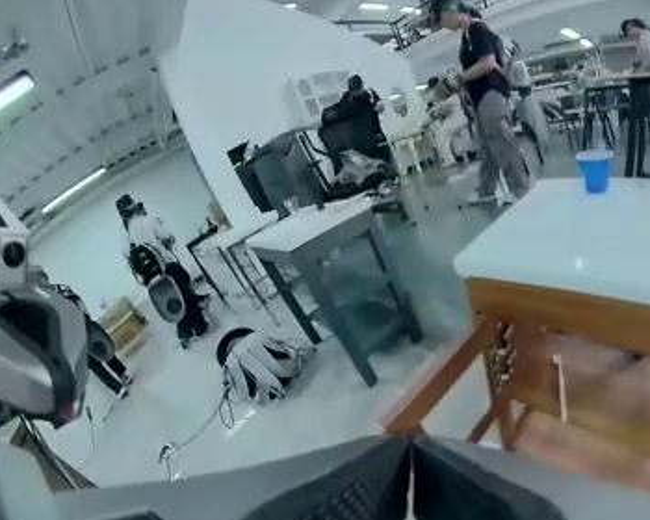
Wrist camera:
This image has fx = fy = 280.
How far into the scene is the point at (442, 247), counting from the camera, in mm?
I'd estimate 1717 mm.
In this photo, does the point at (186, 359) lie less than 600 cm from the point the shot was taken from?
yes
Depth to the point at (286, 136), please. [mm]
Maybe 2567 mm.
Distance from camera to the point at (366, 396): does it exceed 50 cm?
yes
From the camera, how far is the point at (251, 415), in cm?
Estimated at 152.1 cm.
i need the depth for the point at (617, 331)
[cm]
About 20.5 cm.
